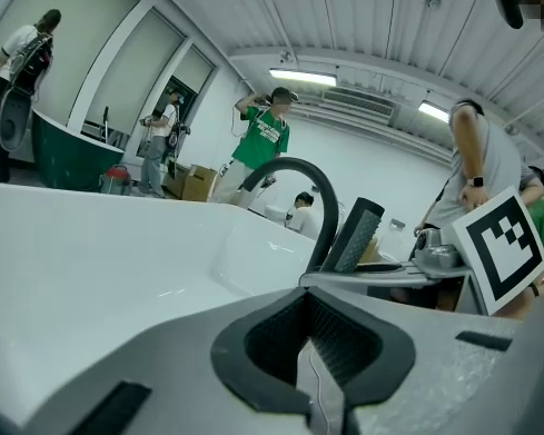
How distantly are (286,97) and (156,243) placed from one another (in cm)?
166.2

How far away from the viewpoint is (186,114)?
2853 millimetres

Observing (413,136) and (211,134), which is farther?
(211,134)

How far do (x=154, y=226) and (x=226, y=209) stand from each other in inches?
20.10

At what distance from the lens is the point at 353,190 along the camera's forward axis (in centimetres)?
310.2

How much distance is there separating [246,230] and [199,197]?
5.563 ft

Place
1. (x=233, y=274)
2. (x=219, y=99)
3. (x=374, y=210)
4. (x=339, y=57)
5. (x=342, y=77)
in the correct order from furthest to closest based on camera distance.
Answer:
(x=219, y=99) → (x=342, y=77) → (x=339, y=57) → (x=233, y=274) → (x=374, y=210)

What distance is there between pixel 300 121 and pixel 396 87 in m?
2.197

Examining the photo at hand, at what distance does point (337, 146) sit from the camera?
3.194 metres

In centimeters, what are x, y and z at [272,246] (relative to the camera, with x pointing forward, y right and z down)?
(111.2, -0.2, 19.1)

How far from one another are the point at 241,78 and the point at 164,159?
245.9 centimetres

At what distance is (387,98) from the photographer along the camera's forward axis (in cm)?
190.7

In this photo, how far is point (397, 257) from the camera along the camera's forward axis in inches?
108.10

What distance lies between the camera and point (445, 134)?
6.223 ft

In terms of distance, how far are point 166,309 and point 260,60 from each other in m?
3.849

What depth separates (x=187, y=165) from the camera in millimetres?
3239

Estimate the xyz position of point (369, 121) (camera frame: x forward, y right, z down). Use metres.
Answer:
(2.527, 1.785, -1.812)

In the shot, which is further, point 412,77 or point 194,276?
point 412,77

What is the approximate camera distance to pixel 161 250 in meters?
0.774

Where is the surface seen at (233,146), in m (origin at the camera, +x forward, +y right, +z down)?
(3.994, -1.001, -1.744)

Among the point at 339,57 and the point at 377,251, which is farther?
the point at 377,251

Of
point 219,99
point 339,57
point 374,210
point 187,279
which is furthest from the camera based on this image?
point 219,99

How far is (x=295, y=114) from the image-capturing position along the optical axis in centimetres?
353.4
